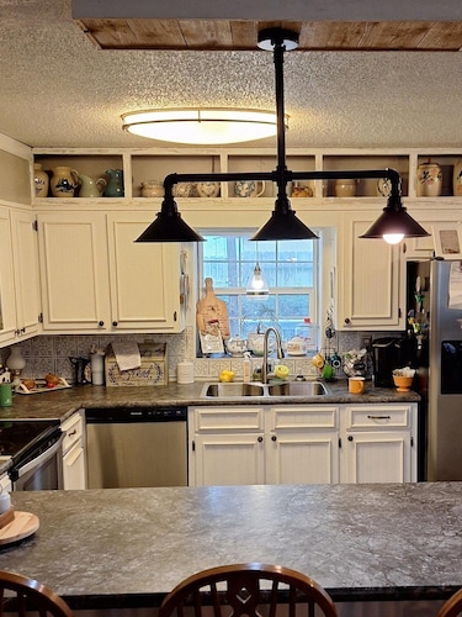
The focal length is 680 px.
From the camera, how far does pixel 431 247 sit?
4.45 meters

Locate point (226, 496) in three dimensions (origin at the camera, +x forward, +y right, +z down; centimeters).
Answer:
(237, -2, 66)

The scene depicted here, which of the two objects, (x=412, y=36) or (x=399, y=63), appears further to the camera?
(x=399, y=63)

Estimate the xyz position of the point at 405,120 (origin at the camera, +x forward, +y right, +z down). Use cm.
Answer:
(354, 91, -97)

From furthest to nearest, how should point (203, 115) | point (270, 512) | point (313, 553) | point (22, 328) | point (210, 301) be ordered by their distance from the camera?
point (210, 301), point (22, 328), point (203, 115), point (270, 512), point (313, 553)

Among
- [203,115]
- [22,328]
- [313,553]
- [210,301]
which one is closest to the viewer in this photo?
[313,553]

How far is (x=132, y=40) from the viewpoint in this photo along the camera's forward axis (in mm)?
2093

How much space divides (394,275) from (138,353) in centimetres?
182

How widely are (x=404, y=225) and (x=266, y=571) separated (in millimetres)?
1268

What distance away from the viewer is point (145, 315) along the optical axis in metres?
4.52

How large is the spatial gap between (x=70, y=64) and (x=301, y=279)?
274 cm

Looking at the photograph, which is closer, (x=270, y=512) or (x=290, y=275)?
(x=270, y=512)

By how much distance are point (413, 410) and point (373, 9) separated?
8.84ft

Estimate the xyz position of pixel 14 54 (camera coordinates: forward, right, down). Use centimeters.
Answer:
(244, -73, -86)

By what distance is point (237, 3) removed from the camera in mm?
1893

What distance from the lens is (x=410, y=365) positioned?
4.33 metres

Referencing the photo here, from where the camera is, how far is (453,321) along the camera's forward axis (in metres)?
3.76

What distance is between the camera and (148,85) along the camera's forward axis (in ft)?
9.10

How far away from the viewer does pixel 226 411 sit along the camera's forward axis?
13.7 feet

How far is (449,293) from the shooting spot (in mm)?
3762

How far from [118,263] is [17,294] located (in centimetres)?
70

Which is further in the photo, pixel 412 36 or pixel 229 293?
pixel 229 293

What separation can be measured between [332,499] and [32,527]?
0.98 metres
